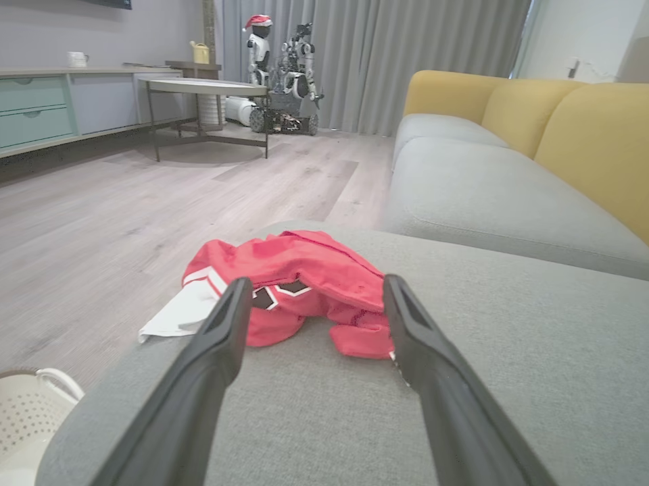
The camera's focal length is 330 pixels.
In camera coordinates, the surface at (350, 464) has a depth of 21.8 cm.
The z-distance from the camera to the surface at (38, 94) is 156.6 cm.
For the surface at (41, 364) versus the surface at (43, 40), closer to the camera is the surface at (41, 364).
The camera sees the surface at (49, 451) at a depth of 23.0 cm.
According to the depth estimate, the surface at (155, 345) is 30.9 cm from the camera.
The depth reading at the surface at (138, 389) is 26.3 cm.
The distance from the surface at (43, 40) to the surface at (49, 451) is 252.4 cm.
